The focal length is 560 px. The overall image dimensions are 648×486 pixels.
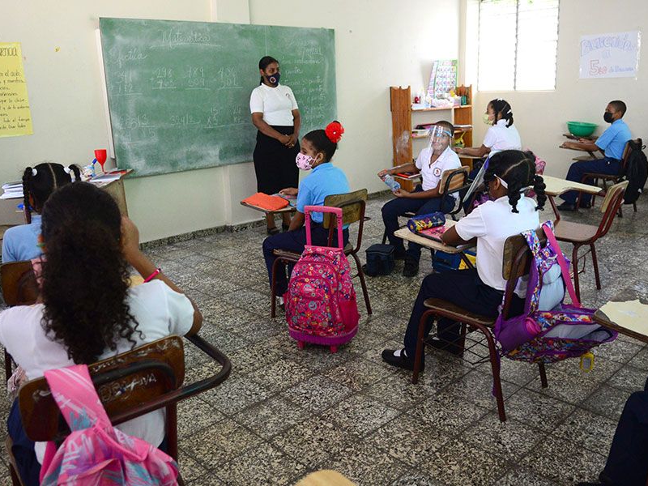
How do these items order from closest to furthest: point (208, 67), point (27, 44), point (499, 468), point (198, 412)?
point (499, 468) → point (198, 412) → point (27, 44) → point (208, 67)

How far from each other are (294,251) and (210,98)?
2580mm

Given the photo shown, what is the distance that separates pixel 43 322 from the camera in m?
1.37

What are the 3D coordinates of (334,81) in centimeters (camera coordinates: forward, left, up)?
(653, -13, 189)

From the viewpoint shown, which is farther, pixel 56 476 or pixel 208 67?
pixel 208 67

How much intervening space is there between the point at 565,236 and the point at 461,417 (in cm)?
184

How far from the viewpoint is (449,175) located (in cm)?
425

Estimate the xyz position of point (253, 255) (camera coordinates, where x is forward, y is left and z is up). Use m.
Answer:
(5.08, 0.63, -0.11)

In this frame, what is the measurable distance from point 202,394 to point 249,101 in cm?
368

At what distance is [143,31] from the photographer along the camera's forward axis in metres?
4.97

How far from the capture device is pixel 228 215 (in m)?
5.95

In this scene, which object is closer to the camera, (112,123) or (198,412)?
(198,412)

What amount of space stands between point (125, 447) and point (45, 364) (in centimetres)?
32

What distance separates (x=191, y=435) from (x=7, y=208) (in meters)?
3.13

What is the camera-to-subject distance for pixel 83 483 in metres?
1.26

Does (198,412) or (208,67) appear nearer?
(198,412)

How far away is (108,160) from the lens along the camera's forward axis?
5.10 m

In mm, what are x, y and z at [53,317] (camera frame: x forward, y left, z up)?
(1351, 636, -177)

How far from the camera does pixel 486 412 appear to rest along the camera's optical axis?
255 centimetres

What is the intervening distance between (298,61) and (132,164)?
214cm

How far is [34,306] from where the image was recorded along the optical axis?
1433 millimetres

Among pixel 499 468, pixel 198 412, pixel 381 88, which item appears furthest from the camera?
pixel 381 88

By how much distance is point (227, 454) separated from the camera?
7.76ft
